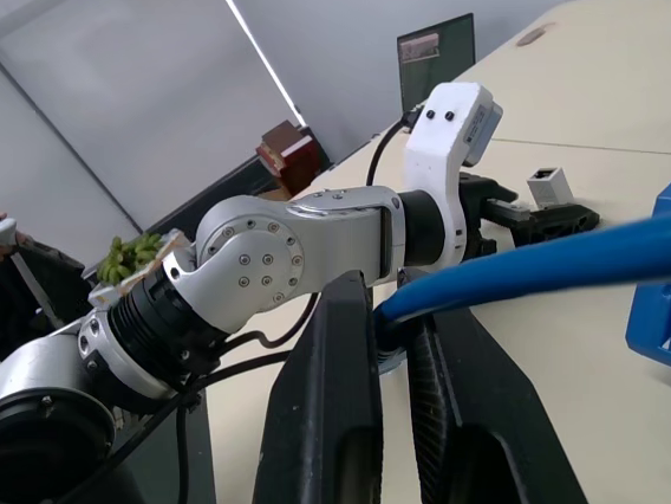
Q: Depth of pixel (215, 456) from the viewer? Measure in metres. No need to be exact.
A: 0.32 metres.
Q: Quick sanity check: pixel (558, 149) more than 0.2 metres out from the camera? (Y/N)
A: Y.
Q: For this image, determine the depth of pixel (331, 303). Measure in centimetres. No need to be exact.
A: 8 centimetres.
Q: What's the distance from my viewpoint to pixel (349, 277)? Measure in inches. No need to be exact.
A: 3 inches.
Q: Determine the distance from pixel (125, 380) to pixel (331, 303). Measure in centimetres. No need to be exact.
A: 21 centimetres.
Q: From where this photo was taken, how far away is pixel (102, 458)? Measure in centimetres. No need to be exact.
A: 24 centimetres.
